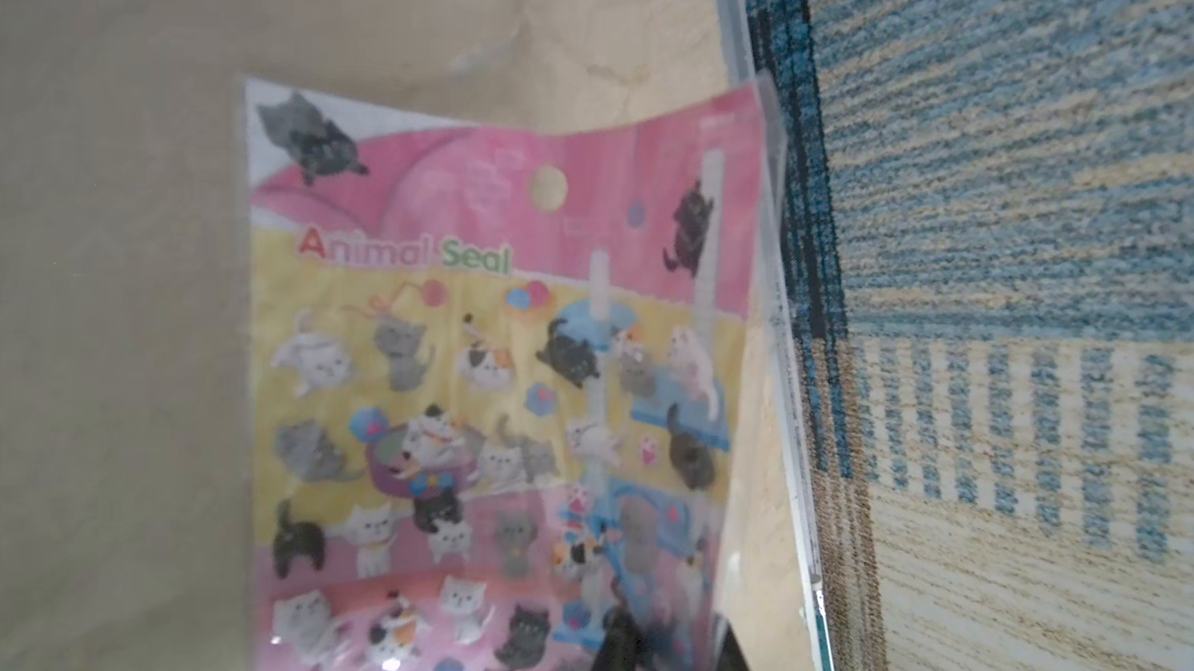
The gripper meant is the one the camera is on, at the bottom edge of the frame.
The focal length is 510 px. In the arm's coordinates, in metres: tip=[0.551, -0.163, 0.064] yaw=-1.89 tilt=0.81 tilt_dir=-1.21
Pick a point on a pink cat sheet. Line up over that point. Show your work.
Pink cat sheet: at (475, 255)
Where the gripper would land: (571, 587)
Error right in the image ≈ -0.028 m
Error up in the image ≈ 0.071 m
Image right, in the arm's axes = (cos(yaw), sin(yaw)) = (cos(-1.89), sin(-1.89)) = (-0.314, -0.949)
Image up, in the arm's axes = (-sin(yaw), cos(yaw)) = (0.949, -0.314)
Move = error right × image right + error up × image up = -0.028 × (-0.314, -0.949) + 0.071 × (0.949, -0.314) = (0.076, 0.004) m
New position = tip + move = (0.551, -0.163) + (0.076, 0.004) = (0.627, -0.159) m
Length of the move = √(0.076² + 0.004²) = 0.076 m
Lined up already (within 0.02 m)? 0.076 ≥ 0.02, so no
